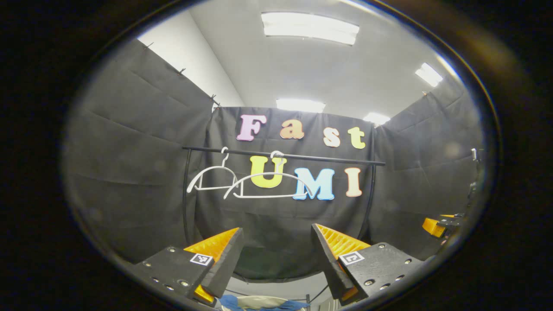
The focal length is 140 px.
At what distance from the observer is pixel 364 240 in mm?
666

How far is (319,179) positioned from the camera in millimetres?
956

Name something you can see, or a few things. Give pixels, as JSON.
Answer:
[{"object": "laundry hamper", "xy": [255, 300]}, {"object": "black rail", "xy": [302, 157]}]

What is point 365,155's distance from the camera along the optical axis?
3.236 ft

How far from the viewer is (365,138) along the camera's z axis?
1.008 m

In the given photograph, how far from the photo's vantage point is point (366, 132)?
1.014 meters
